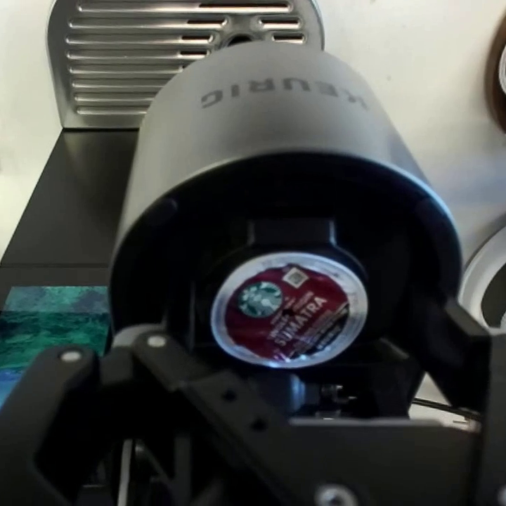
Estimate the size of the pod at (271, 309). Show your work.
Real size ≈ 5.1 cm
Endpoints: (211, 309), (367, 309)
Size in pixels = 367 − 211 = 156 px
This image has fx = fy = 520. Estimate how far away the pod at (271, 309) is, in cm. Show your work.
Depth = focal length × real size ÷ size in pixels = 520 × 5.1 ÷ 156 = 17.0 cm
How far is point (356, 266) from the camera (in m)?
0.164
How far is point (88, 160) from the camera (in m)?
0.371
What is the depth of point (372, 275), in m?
0.172
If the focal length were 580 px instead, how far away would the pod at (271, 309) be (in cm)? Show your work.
Depth = focal length × real size ÷ size in pixels = 580 × 5.1 ÷ 156 = 19.0 cm
